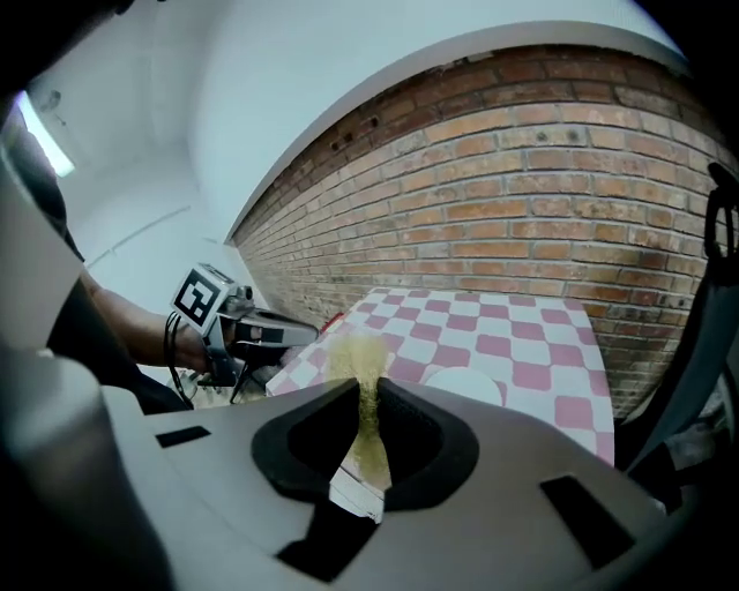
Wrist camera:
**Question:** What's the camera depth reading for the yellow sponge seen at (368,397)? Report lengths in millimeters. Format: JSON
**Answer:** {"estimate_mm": 98}

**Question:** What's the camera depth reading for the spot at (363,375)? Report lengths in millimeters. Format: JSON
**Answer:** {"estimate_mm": 102}

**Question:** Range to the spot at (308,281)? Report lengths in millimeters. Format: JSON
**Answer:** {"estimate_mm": 1240}

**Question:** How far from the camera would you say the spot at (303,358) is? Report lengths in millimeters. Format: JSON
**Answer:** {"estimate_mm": 536}

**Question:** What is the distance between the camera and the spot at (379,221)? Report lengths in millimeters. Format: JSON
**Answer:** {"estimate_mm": 640}

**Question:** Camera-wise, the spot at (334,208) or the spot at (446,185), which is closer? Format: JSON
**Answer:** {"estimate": "spot at (446,185)"}

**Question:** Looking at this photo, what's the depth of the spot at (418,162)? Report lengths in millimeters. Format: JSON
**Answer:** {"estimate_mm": 440}

